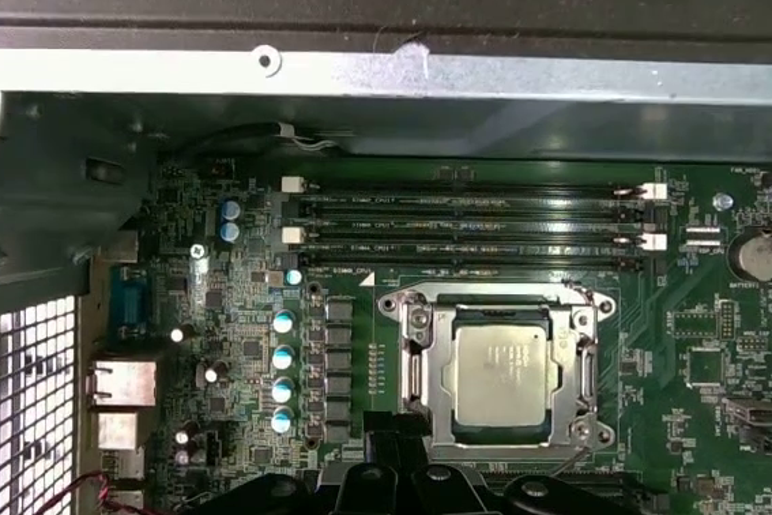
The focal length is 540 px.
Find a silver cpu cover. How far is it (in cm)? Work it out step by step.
Pixel: (499, 357)
Edges: (402, 371), (595, 371)
Apparent size = 595 - 402 = 193 px
Physical size: about 8.2 cm
Depth = focal length * physical size / apparent size = 540 * 8.2 / 193 = 22.9 cm
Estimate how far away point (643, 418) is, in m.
0.23
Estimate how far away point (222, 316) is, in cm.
23.1
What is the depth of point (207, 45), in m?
0.08
